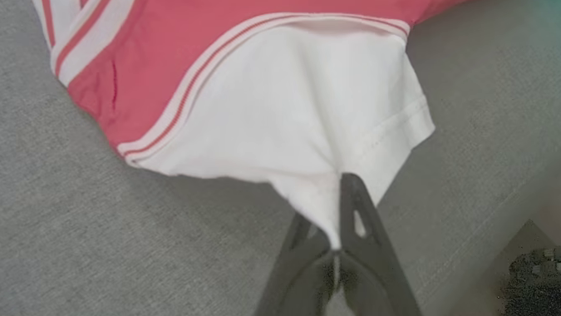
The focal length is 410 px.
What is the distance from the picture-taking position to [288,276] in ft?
0.24

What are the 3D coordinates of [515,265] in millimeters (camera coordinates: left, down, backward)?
(-329, 152, -532)

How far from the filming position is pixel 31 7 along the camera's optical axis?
23.3 cm

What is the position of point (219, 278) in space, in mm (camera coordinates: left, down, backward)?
(28, 57, -199)

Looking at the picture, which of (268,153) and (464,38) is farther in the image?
(464,38)

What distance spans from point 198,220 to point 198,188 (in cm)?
1.6

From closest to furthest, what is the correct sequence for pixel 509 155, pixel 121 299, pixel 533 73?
pixel 121 299 → pixel 509 155 → pixel 533 73

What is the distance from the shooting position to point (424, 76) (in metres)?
0.27

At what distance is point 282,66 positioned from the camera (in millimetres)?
138

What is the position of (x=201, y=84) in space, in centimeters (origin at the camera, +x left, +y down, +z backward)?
(3.2, -3.0, -17.3)

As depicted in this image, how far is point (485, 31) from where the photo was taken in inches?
11.88

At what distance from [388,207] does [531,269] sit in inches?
15.31

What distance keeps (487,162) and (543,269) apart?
1.034 feet

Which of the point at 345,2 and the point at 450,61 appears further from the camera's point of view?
the point at 450,61

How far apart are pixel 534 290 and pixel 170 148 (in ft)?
1.70

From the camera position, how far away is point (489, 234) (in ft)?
0.84

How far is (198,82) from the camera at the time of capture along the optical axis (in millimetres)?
176

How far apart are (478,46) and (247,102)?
23.2 centimetres

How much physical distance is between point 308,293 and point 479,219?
222 millimetres

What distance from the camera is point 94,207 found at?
0.20 m

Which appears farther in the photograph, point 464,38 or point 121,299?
point 464,38

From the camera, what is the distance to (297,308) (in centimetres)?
6.9

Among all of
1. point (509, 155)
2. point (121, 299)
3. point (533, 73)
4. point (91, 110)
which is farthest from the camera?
point (533, 73)
